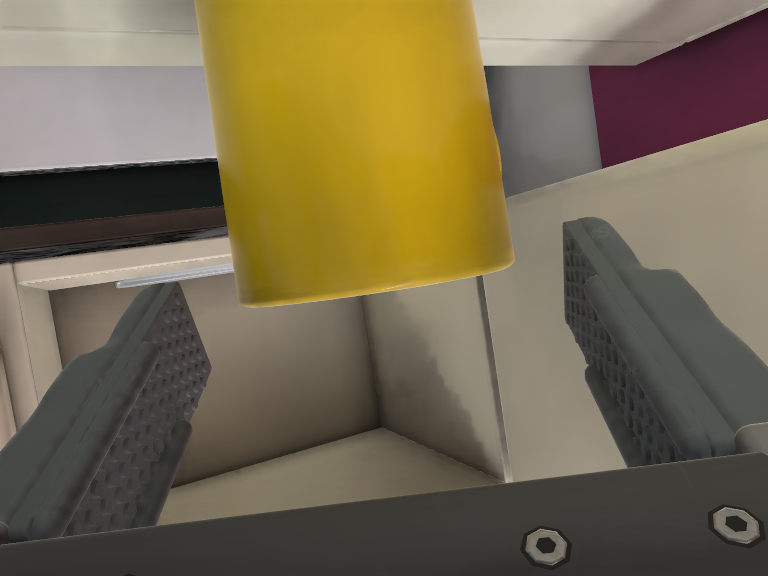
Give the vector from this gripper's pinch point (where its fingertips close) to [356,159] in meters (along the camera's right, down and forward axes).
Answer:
(-0.004, -0.032, -0.020)

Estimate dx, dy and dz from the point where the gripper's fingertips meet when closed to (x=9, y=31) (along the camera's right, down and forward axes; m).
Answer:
(-0.116, -0.084, 0.035)

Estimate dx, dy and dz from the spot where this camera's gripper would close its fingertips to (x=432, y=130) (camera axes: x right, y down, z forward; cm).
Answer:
(1.3, -3.9, -1.5)

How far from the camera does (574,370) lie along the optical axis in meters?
0.357

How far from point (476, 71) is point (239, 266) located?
0.258ft

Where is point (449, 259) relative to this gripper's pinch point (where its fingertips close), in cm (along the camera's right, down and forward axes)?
(1.7, -1.0, -1.5)

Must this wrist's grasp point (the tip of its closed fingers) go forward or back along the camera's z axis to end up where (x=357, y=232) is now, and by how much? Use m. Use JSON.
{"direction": "back", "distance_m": 0.019}

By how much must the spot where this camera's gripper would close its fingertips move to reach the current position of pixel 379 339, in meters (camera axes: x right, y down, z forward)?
(-0.003, 0.056, 0.534)

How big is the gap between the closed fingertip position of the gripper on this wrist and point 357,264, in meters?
0.021

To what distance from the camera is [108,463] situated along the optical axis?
10.8 centimetres

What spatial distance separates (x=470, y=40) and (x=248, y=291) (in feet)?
0.279

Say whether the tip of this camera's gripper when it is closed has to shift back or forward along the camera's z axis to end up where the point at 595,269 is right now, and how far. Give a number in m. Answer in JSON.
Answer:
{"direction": "back", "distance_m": 0.032}

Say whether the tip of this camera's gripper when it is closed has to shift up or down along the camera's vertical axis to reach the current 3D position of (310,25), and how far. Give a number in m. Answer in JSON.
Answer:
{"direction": "up", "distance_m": 0.062}

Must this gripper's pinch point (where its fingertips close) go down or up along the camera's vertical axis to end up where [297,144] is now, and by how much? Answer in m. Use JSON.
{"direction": "up", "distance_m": 0.036}

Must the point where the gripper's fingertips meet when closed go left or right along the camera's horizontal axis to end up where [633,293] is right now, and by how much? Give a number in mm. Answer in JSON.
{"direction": "right", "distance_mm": 48}

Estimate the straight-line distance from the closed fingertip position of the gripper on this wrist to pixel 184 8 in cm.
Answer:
11.7

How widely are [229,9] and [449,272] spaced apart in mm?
81

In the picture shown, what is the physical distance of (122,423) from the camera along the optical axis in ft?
0.359

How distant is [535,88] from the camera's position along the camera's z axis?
45.9 cm

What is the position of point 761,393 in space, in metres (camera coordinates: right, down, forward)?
(0.052, 0.015, 0.083)
